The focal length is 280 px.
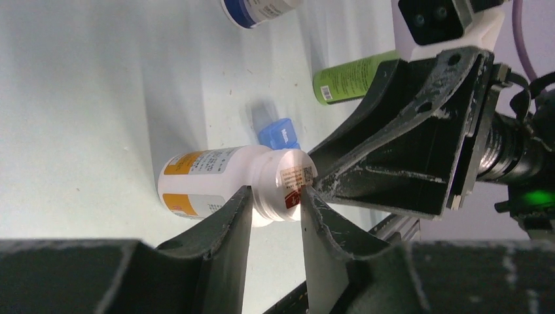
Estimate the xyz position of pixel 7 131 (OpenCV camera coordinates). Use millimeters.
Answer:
(-136, -13, 140)

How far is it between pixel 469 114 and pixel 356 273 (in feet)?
0.50

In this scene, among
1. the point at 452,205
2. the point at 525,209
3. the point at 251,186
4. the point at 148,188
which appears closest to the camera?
the point at 251,186

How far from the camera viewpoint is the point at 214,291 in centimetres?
6.2

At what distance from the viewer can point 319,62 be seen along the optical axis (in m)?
0.40

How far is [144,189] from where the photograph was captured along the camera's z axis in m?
0.19

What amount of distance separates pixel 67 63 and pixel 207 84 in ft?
0.33

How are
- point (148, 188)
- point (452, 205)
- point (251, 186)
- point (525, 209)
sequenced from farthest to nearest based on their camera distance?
1. point (525, 209)
2. point (148, 188)
3. point (452, 205)
4. point (251, 186)

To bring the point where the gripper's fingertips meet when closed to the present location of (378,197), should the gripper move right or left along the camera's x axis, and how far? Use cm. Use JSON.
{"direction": "right", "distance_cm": 6.0}

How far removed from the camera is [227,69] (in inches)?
10.21

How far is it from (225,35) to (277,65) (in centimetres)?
7.8

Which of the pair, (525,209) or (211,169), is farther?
(525,209)

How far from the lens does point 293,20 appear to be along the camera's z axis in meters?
0.35

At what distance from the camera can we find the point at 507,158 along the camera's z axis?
0.646ft

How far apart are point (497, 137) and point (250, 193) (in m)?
0.17

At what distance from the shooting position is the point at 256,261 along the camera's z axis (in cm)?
27.6

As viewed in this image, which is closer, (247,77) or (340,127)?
(340,127)

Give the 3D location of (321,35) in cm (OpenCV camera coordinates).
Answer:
(6.0, -17.6, 40.5)

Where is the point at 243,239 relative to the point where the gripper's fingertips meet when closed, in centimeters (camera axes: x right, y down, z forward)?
(-1.2, 1.3, -4.1)

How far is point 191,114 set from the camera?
0.741ft

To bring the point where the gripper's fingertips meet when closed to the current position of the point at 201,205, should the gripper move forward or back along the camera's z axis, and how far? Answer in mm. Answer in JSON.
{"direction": "forward", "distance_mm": 22}

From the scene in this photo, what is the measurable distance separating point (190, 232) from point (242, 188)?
0.172 feet

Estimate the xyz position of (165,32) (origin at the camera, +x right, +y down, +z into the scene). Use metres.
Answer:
(-0.086, -0.095, 0.212)

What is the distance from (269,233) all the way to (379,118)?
0.17 metres

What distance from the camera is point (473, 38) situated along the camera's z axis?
0.18m

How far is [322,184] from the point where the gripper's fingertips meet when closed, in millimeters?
25

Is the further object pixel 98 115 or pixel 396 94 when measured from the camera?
pixel 396 94
